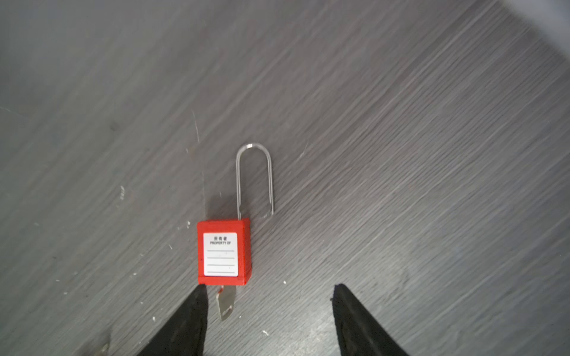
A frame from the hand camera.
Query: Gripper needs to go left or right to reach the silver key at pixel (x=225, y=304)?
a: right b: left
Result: b
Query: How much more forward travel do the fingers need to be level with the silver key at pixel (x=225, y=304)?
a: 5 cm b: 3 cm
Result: a
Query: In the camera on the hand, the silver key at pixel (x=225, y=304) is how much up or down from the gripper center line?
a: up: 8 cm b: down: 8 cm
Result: b
